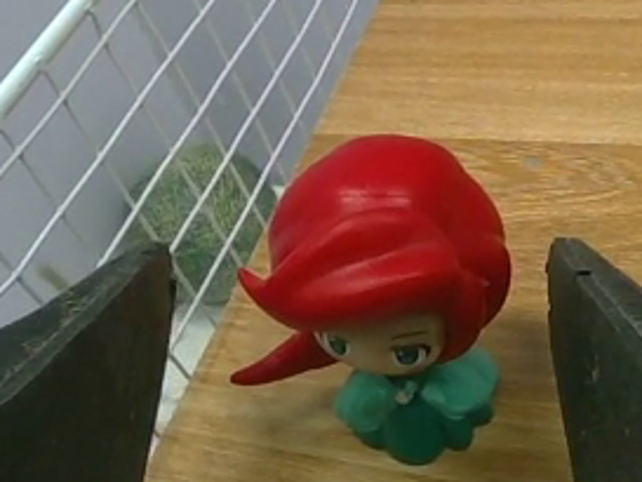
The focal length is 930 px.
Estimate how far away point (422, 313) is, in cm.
12.1
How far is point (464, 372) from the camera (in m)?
0.145
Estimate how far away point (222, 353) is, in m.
0.172
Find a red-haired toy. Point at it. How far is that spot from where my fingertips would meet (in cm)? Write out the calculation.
Where the fingertips would meet: at (356, 263), depth ≈ 14.9 cm
Red-haired toy: at (391, 276), depth ≈ 11.7 cm
Forward = object depth - fingertip depth = 11.7 - 14.9 = -3.2 cm
Right of the fingertips ≈ 0.6 cm
Down from the fingertips ≈ -0.3 cm
Total distance = √(forward² + right² + down²) = √((-3.2)² + 0.6² + (-0.3)²) = 3.3 cm
